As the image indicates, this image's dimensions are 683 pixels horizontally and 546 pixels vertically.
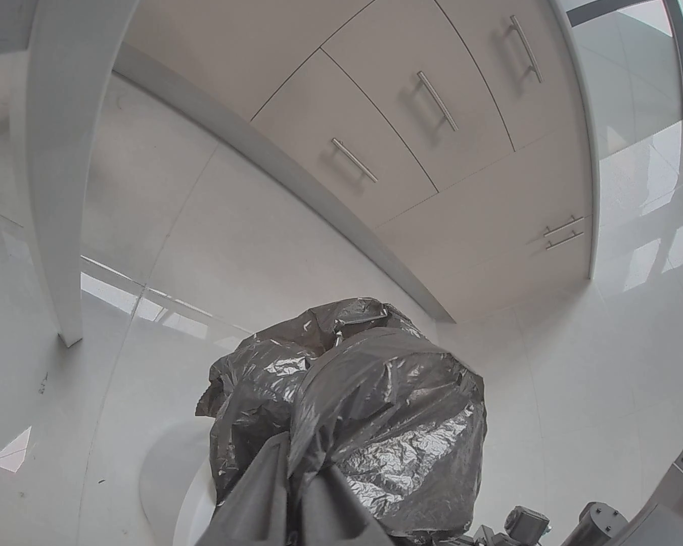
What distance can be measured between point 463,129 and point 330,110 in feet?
0.973

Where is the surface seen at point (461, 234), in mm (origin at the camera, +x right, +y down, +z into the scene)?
(378, -126, 810)

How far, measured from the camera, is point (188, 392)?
31.0 cm

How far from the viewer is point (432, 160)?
0.618 m

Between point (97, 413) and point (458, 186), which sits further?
point (458, 186)

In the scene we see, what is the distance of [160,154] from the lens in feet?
1.421

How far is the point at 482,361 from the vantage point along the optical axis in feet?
3.663

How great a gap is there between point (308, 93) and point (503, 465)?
1383mm

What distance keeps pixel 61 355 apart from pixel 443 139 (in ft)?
2.612

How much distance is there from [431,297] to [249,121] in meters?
1.013

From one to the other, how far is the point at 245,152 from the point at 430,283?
0.790m

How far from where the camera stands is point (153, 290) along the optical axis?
1.083ft

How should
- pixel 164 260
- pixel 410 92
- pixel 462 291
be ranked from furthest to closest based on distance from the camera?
pixel 462 291 → pixel 410 92 → pixel 164 260

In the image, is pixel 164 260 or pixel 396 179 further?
pixel 396 179

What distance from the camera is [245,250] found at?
0.518m

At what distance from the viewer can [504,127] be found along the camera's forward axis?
532 millimetres

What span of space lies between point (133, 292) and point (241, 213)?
30.9cm

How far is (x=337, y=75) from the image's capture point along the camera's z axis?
46.1 cm

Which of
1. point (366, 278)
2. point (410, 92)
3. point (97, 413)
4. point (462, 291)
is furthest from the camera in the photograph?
point (462, 291)

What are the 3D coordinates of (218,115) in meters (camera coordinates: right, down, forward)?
(-0.285, -0.399, 0.553)

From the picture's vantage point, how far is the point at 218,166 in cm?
55.5

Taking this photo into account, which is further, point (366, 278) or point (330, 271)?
point (366, 278)

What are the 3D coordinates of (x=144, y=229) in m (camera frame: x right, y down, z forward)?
(-0.318, -0.081, 0.353)
